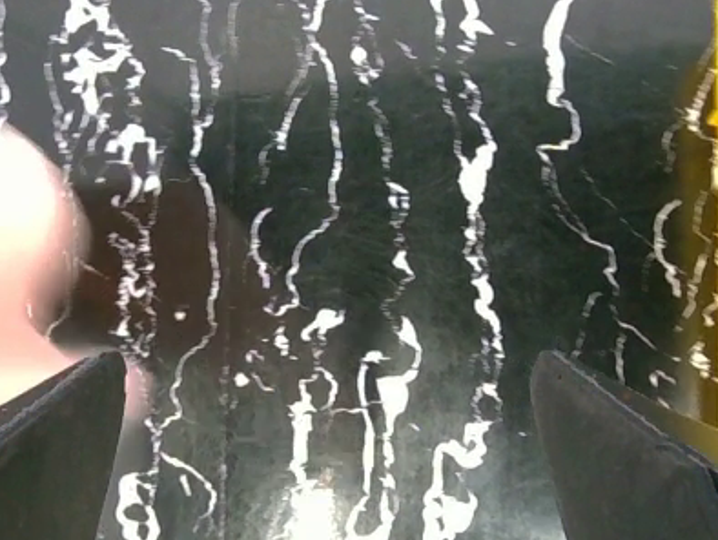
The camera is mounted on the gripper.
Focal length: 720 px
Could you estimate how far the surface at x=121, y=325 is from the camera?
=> roughly 15.3 in
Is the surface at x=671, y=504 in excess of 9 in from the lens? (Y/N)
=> N
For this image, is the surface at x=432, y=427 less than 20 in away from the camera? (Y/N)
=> Y
